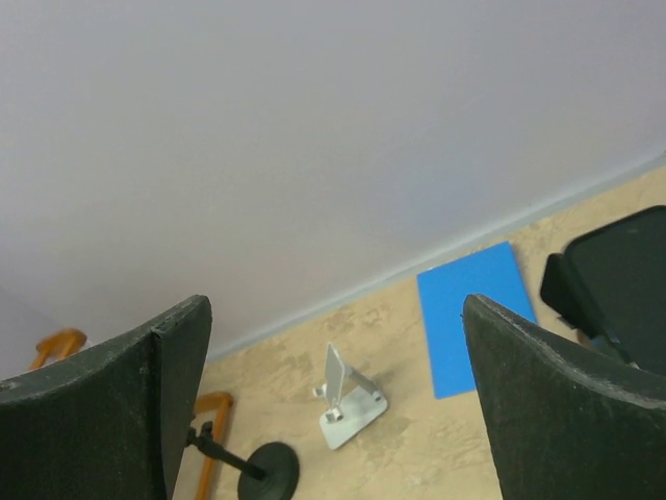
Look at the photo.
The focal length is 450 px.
For this image, determine the depth of the surface at (225, 300).

~89 centimeters

Checking: how far is the surface at (438, 324) from my camera right now?

~69 centimeters

Is the surface at (432, 82) more remote from the camera than the surface at (357, 356)?

No

For this image, determine the depth of the surface at (28, 155).

~67 centimeters

How far back from the lens is the surface at (91, 169)?

~69 centimeters

Guess how far the surface at (37, 239) is from the lens.

~78 centimeters

How far is the surface at (91, 169) located from the surface at (357, 356)?

~51 centimeters

